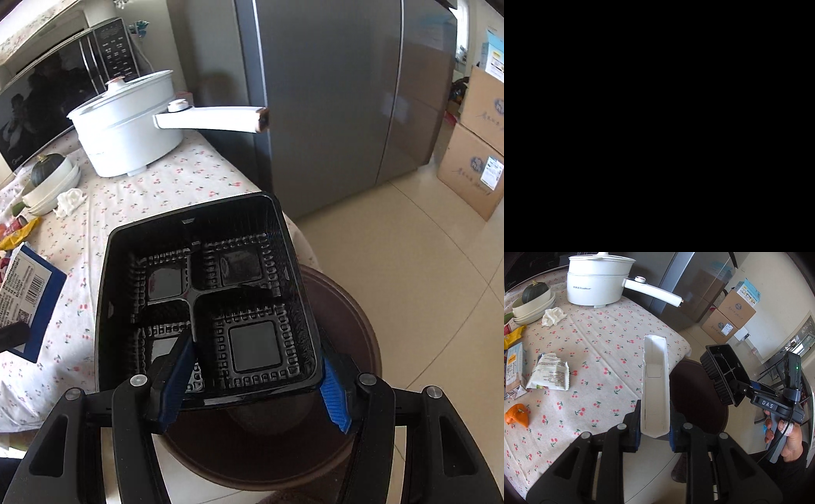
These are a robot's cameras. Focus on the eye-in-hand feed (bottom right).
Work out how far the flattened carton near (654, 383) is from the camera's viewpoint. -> Approx. 103 mm
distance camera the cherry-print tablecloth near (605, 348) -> Approx. 240 mm
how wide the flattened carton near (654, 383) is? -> Approx. 23 mm
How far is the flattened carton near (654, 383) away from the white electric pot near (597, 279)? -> Approx. 337 mm
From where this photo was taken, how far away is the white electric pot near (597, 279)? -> Approx. 223 mm
